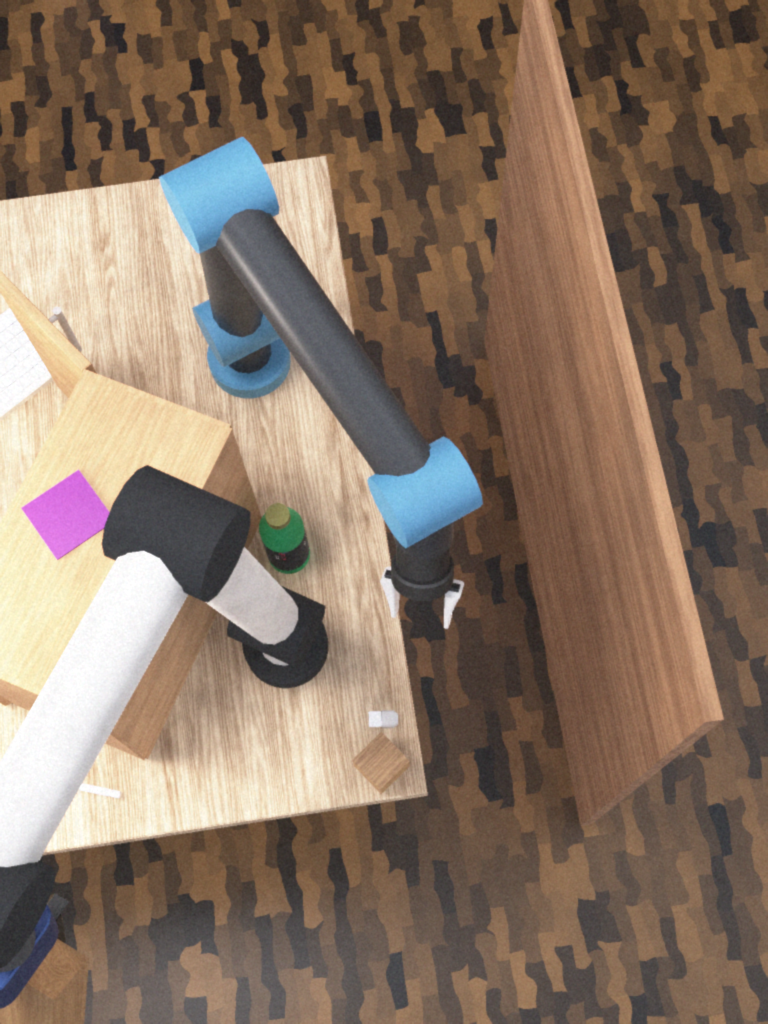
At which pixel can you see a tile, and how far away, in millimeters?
(67, 514), 1375 millimeters

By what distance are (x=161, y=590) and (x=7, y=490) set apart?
2.673 feet

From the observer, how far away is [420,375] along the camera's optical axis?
254.6cm

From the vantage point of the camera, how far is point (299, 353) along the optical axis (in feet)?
4.313

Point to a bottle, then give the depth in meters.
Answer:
[284,539], 1.555 meters

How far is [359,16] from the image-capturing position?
2.862 metres

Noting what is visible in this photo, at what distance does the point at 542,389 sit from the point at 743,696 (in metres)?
0.759

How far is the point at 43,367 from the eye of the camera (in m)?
1.765

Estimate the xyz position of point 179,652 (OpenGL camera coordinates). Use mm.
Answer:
(-253, -174, -1544)

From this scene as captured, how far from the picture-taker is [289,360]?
5.763ft

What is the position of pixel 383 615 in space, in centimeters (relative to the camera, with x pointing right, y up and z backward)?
(-0.1, -13.6, -164.5)

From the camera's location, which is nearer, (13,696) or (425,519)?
(425,519)

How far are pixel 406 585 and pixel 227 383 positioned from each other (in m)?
0.468

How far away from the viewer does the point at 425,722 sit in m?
2.303

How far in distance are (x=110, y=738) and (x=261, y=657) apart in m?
0.222

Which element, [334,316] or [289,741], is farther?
[289,741]

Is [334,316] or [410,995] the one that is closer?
[334,316]

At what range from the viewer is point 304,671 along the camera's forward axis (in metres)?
1.585

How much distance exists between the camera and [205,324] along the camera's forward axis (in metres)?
1.612
